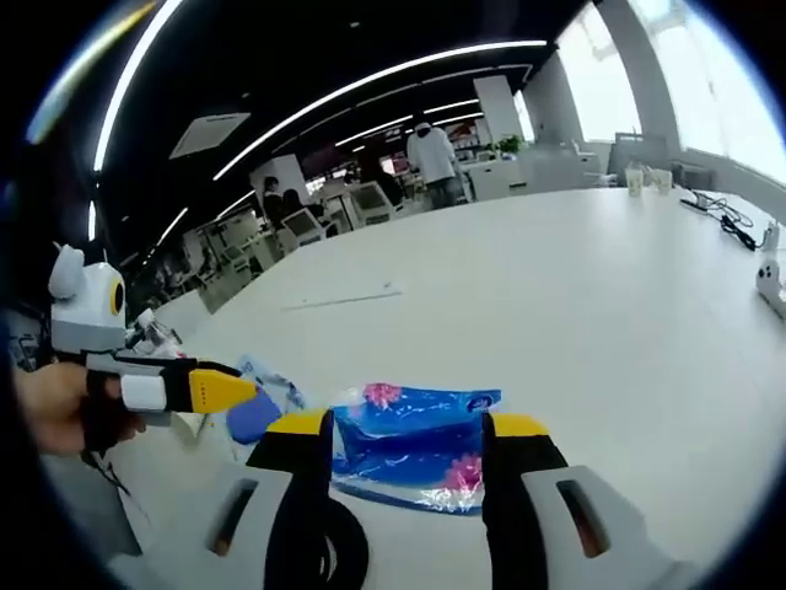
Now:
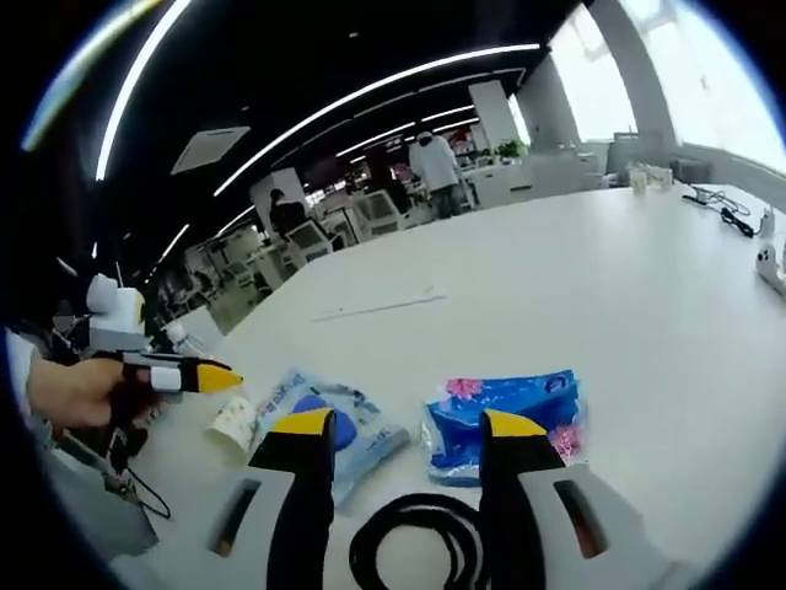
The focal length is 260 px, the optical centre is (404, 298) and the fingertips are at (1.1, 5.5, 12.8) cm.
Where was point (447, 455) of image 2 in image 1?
[348, 461]
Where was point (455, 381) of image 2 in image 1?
[373, 386]
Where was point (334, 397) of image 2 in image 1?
[275, 389]
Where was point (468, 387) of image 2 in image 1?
[386, 394]
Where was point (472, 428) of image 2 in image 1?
[375, 438]
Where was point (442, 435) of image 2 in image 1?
[344, 442]
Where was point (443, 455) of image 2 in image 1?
[344, 461]
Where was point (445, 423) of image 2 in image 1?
[347, 430]
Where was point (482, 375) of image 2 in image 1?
[409, 382]
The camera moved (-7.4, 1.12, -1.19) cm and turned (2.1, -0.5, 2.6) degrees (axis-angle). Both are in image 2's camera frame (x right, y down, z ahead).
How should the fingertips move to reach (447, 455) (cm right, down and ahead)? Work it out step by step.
Same point in image 1: (348, 461)
Lens distortion: too large to triangulate
Depth ≈ 18.4 cm
Right of the camera ≈ 3.5 cm
Down from the camera ≈ 12.9 cm
Offset = (right, down, depth) - fingertips = (3.5, 12.9, 18.4) - (1.1, 5.5, 12.8) = (2.4, 7.4, 5.6) cm
Between the fingers? no
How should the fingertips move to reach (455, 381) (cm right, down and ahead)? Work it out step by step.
Same point in image 1: (373, 386)
Lens distortion: small
Without the rotation = (373, 386) rotated by (-2.1, 0.5, -2.6) degrees = (379, 398)
Disparity in x = 379 - 455 = -76 px
Pixels from centre = 379 - 404 = -25 px
Depth = (focal length · move right - pixels from centre · move ahead) / disparity = (260 · (-7.4) - (-25) · (-1.19)) / (-76) = (-1924 - 29.75) / (-76) = -1953.75 / (-76) = 25.7 cm
Right of the camera ≈ 5.2 cm
Down from the camera ≈ 8.6 cm
Offset = (right, down, depth) - fingertips = (5.2, 8.6, 25.7) - (1.1, 5.5, 12.8) = (4.1, 3.1, 12.9) cm
Between the fingers? no
